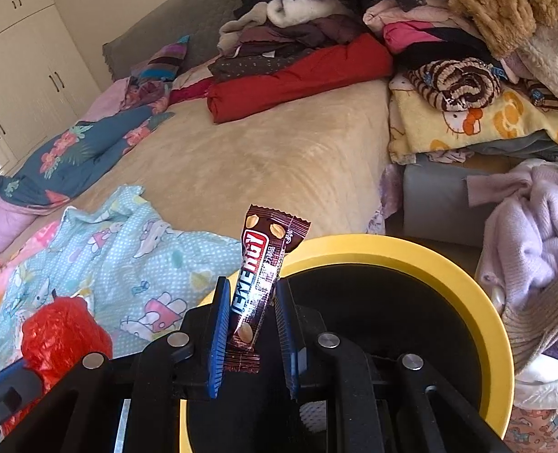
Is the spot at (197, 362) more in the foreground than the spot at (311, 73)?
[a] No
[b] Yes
b
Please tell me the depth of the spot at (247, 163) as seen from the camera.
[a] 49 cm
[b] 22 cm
a
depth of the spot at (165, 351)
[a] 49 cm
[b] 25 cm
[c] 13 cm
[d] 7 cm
d
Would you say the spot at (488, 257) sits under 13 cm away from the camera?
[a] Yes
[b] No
b
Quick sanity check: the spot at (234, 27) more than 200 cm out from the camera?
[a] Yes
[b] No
b
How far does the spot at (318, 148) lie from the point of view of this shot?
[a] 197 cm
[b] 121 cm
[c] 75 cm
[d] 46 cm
d
